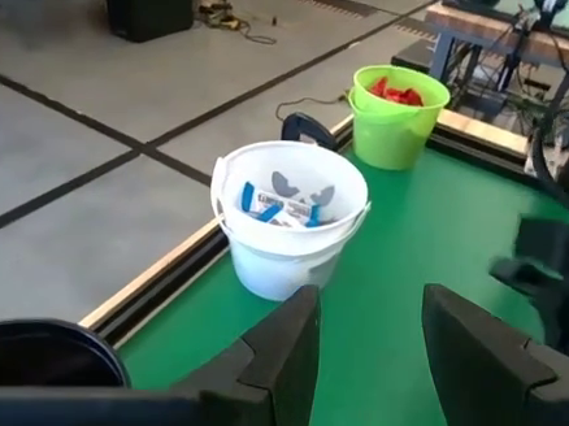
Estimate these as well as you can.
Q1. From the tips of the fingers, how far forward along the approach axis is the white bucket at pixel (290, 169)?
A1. about 0.372 m

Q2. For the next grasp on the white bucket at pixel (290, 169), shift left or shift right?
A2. left

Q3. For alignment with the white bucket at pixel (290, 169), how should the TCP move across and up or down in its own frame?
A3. 0.065 m left, 0.040 m down

